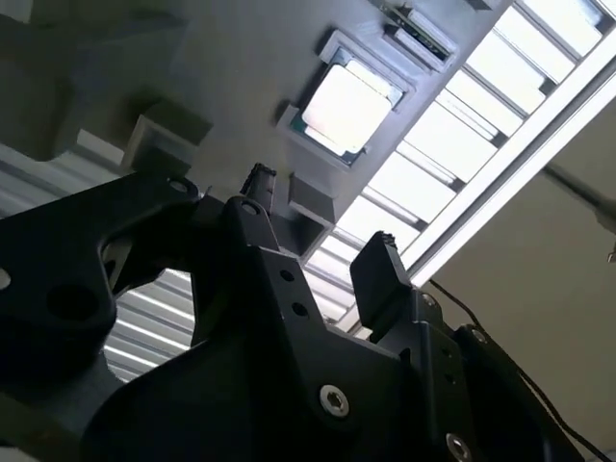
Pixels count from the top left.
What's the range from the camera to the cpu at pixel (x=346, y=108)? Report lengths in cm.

22.1 cm

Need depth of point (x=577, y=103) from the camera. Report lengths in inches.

9.5 in

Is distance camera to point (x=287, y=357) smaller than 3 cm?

No

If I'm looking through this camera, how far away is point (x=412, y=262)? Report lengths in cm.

30.7 cm

